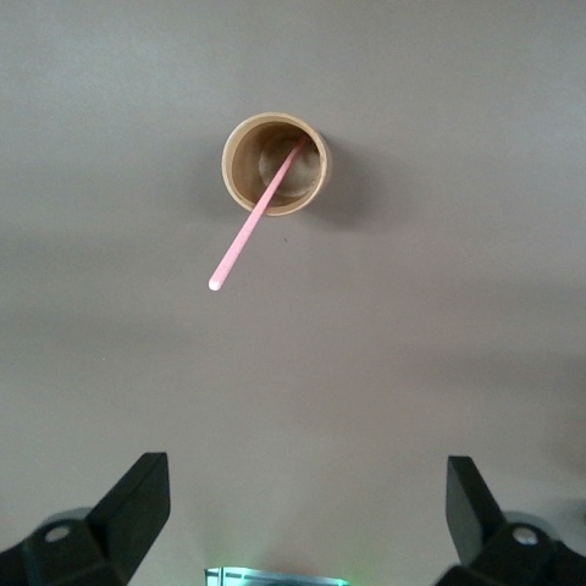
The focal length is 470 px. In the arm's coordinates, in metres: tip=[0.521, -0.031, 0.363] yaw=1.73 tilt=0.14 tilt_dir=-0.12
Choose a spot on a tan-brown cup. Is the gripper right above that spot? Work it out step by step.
Tan-brown cup: at (265, 128)
Where the gripper would land: (342, 267)
Gap right in the image ~ -0.061 m
Gap up in the image ~ 0.135 m
Image right, in the arm's axes = (cos(yaw), sin(yaw)) = (cos(1.73), sin(1.73)) = (-0.159, 0.987)
Image up, in the arm's axes = (-sin(yaw), cos(yaw)) = (-0.987, -0.159)
Move = gap right * image right + gap up * image up = -0.061 * (-0.159, 0.987) + 0.135 * (-0.987, -0.159) = (-0.124, -0.082) m
Goal = tip + move = (0.521, -0.031) + (-0.124, -0.082) = (0.397, -0.113) m
Distance to move = sqrt((-0.124)**2 + (-0.082)**2) = 0.149 m
Lined up (within 0.02 m)? 0.149 >= 0.02, so no
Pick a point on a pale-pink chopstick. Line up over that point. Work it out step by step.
Pale-pink chopstick: at (241, 238)
Where the gripper would land: (342, 267)
Gap right in the image ~ -0.068 m
Gap up in the image ~ 0.054 m
Image right, in the arm's axes = (cos(yaw), sin(yaw)) = (cos(1.73), sin(1.73)) = (-0.159, 0.987)
Image up, in the arm's axes = (-sin(yaw), cos(yaw)) = (-0.987, -0.159)
Move = gap right * image right + gap up * image up = -0.068 * (-0.159, 0.987) + 0.054 * (-0.987, -0.159) = (-0.042, -0.076) m
Goal = tip + move = (0.521, -0.031) + (-0.042, -0.076) = (0.479, -0.107) m
Distance to move = sqrt((-0.042)**2 + (-0.076)**2) = 0.087 m
Lined up before the move (within 0.02 m)? 0.087 >= 0.02, so no
